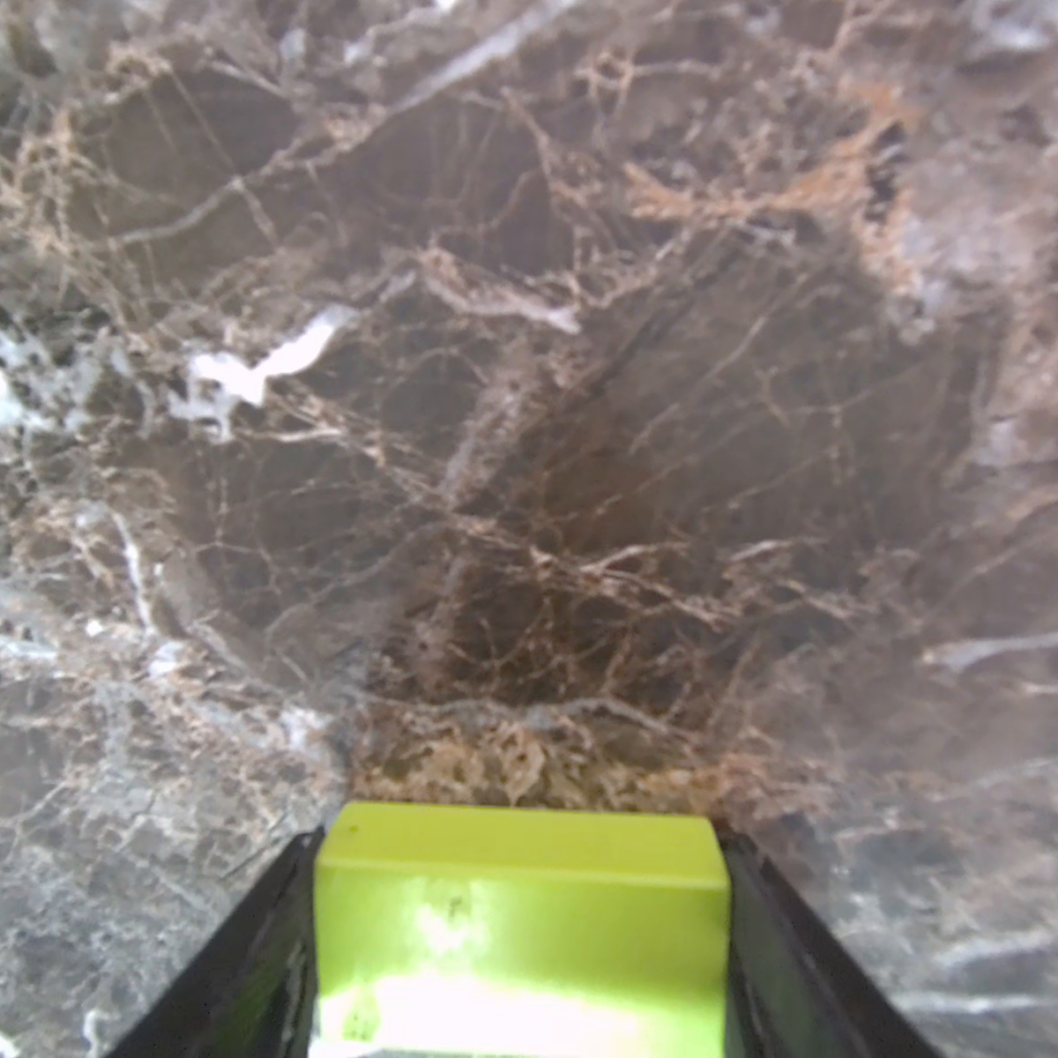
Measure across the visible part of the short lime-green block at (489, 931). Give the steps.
Real span: about 5.7 cm
Edge pixels: (314, 924), (727, 942)
Span in the image = sqrt((727 - 314)^2 + (942 - 924)^2) = 413 px
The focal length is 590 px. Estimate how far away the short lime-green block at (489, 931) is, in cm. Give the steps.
Depth = focal length * real span / span in the image = 590 * 5.7 / 413 = 8.1 cm
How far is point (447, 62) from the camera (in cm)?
8.4
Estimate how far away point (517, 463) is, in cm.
9.1
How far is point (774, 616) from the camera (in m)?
0.091
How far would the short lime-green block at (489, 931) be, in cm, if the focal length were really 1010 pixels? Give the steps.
Depth = focal length * real span / span in the image = 1010 * 5.7 / 413 = 13.9 cm
